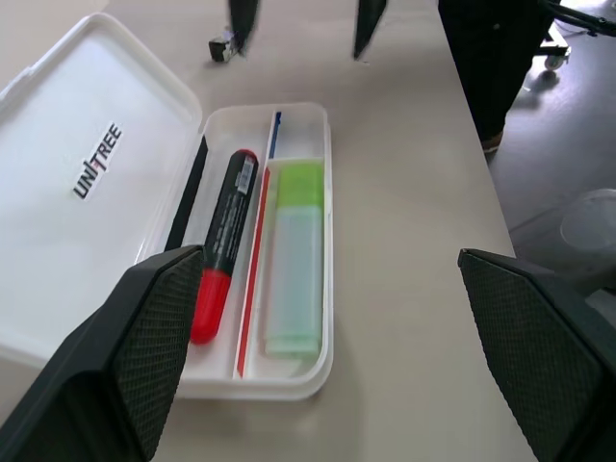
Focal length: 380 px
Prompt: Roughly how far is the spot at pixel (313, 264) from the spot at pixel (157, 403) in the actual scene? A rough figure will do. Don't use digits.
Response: Twelve centimetres

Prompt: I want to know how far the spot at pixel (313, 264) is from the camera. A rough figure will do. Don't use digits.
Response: Nineteen centimetres

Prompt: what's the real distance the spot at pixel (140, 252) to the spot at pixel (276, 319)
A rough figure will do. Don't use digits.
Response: Eight centimetres

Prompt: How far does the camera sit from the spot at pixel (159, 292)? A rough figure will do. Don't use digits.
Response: Seven centimetres

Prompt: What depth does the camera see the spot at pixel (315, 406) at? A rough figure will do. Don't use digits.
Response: Fifteen centimetres

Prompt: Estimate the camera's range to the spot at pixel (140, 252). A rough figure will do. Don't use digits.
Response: Nineteen centimetres

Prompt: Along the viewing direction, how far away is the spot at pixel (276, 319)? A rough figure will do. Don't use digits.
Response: Seventeen centimetres

